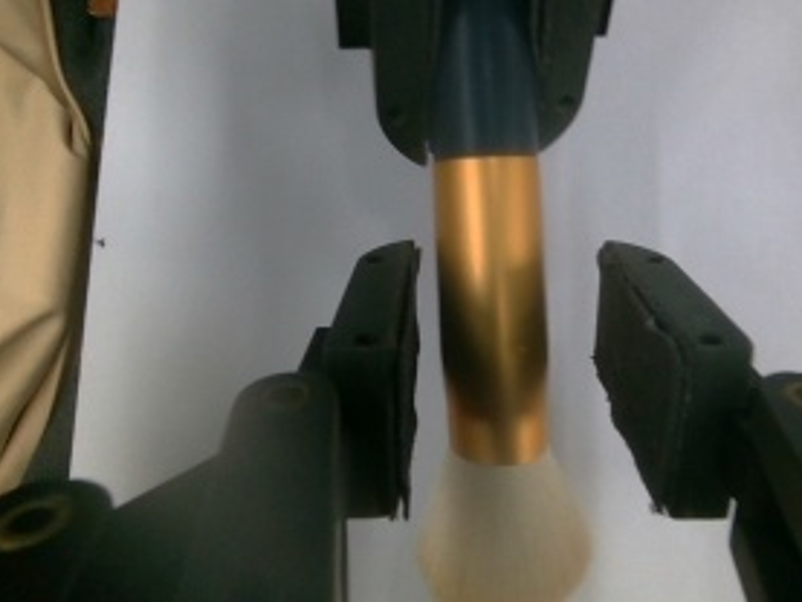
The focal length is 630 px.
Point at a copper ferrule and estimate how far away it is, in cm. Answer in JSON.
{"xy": [487, 189], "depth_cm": 9.6}
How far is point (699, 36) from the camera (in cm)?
14.9
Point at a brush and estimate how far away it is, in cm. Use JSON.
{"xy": [502, 536], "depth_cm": 9.9}
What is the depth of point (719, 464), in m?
0.07
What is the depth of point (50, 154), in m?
0.23
